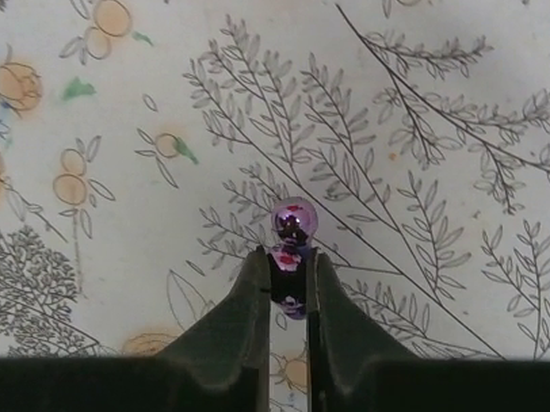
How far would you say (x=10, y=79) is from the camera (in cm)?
18.3

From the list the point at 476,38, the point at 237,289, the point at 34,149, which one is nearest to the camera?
the point at 237,289

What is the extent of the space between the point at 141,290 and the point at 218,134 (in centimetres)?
6.5

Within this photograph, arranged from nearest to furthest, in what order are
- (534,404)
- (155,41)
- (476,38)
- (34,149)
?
(534,404), (476,38), (155,41), (34,149)

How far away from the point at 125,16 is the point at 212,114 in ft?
0.13

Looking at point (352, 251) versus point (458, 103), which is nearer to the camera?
point (458, 103)

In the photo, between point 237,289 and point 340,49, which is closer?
point 237,289

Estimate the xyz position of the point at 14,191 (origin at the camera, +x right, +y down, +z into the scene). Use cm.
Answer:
(-9.4, -0.5, 19.5)

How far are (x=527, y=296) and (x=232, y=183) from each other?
0.318 feet

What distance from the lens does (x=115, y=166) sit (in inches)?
7.14

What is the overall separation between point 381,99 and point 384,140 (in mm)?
12

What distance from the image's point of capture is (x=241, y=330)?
0.09m

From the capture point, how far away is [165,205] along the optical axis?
0.592 feet

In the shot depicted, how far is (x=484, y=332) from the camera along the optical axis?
0.16 m

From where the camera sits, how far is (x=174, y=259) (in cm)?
18.5

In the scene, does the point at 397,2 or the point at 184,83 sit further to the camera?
the point at 184,83

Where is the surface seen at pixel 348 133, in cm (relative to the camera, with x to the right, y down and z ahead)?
(2.2, -2.2, 15.7)

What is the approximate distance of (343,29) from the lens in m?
0.15

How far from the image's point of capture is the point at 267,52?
15.7 cm

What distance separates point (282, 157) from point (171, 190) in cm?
4.0

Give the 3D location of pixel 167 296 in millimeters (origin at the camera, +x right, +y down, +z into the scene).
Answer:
(-38, 32, 190)

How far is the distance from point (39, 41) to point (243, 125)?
0.244 feet

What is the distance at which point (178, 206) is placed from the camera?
179mm
